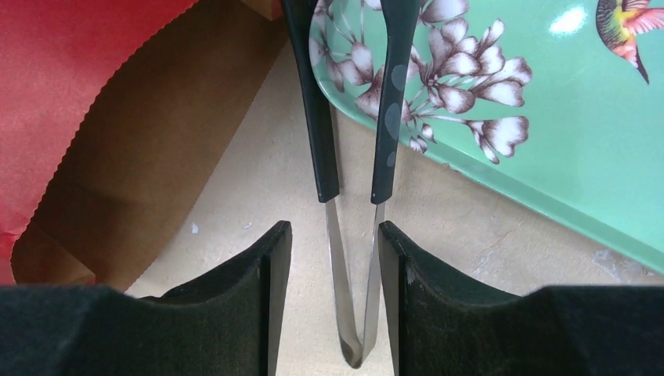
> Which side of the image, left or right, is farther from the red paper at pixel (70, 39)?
right
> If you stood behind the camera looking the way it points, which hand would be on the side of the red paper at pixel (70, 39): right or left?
left
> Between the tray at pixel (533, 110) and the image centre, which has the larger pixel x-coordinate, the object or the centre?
the object
